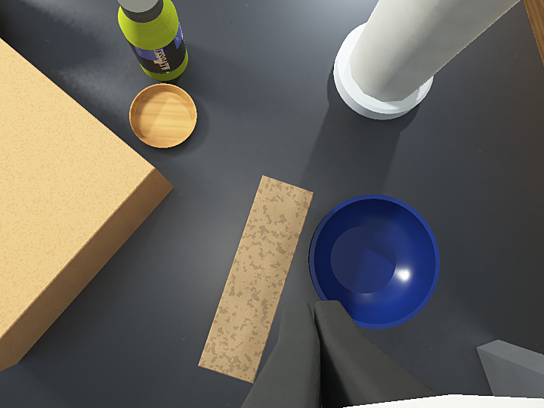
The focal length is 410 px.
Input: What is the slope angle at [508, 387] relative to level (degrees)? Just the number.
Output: 90
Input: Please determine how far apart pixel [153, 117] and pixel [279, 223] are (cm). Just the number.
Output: 16
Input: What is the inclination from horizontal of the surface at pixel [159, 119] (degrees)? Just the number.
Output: 0
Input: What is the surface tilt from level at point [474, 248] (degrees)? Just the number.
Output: 0
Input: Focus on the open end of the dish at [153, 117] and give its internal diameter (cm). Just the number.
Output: 6
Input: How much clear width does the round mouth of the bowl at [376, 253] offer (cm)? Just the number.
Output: 10
